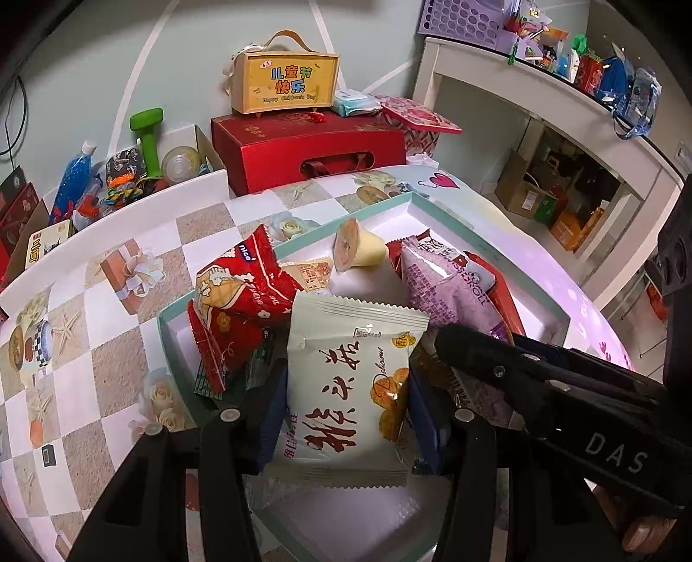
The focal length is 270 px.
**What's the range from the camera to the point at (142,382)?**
15.3 centimeters.

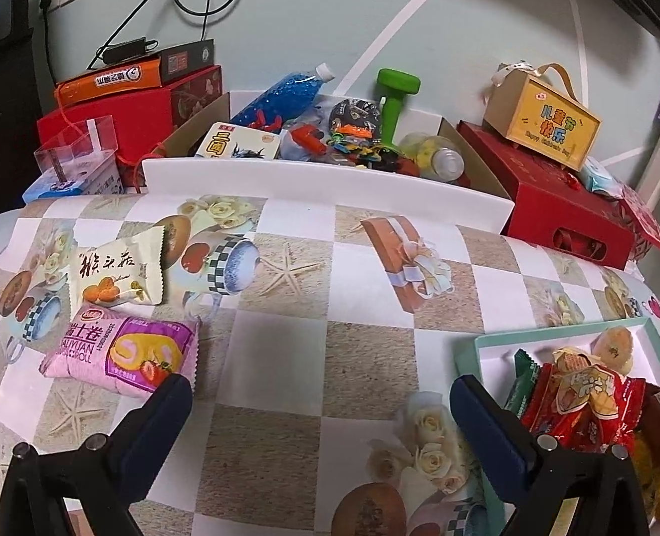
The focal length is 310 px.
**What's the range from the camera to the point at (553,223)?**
35.2 centimeters.

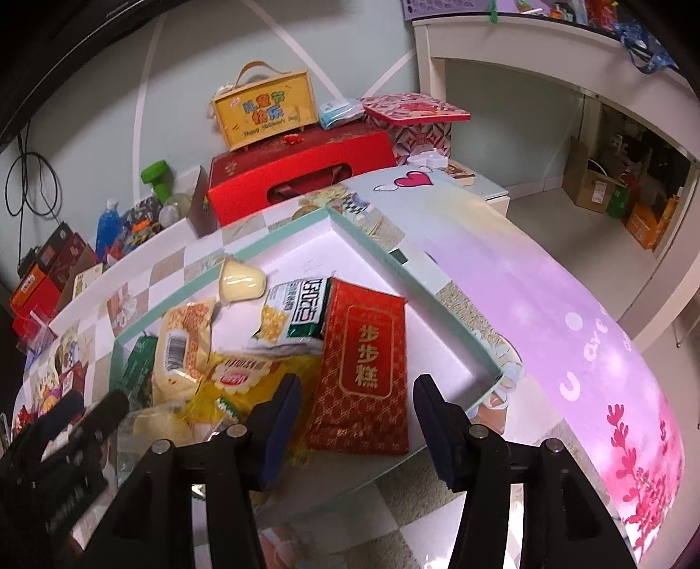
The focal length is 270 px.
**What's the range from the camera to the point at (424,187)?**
31.9 centimeters.

